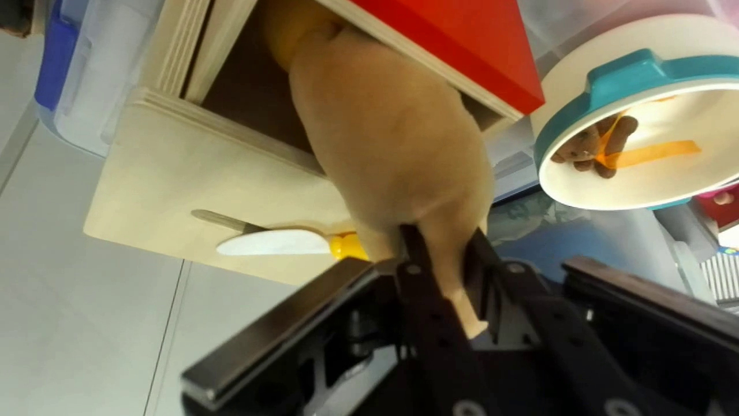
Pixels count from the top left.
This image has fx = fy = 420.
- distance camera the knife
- approximately 10 inches
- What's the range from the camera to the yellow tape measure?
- This image doesn't seem to have a yellow tape measure in it.
